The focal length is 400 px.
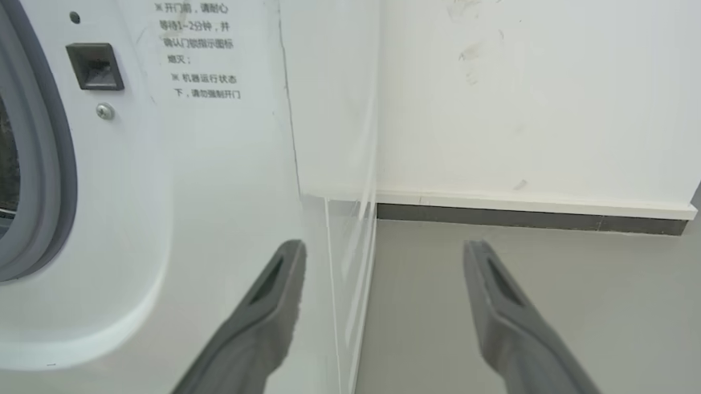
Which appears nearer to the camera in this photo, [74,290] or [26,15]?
[26,15]

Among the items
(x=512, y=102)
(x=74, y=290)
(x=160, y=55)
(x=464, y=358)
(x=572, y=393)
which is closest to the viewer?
(x=572, y=393)

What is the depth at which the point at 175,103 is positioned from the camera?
0.185 meters

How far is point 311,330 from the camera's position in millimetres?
258

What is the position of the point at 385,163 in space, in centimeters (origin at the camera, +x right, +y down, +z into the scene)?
(7.6, -7.3, 85.6)

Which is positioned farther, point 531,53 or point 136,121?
point 531,53

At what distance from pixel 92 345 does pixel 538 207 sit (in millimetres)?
802

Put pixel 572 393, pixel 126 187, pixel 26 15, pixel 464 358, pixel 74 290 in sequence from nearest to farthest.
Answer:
pixel 572 393 < pixel 26 15 < pixel 126 187 < pixel 74 290 < pixel 464 358

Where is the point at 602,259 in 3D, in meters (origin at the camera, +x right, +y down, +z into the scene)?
(0.520, 0.127, 0.772)

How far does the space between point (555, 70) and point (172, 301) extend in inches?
28.49

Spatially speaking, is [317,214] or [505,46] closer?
[317,214]

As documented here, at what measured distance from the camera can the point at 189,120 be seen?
0.188 metres

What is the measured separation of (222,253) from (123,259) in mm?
91

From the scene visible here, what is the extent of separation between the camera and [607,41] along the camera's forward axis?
2.195 ft

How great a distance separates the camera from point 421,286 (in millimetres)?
736

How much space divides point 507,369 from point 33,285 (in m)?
0.359

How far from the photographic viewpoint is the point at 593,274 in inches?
29.01

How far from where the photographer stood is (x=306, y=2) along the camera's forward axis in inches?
7.77

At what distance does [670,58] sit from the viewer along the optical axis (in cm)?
66.5

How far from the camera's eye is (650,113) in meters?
0.713

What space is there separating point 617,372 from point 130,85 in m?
0.697

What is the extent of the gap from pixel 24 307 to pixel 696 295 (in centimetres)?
98.4

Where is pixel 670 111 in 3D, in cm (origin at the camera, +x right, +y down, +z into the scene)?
(59.9, -16.3, 70.5)
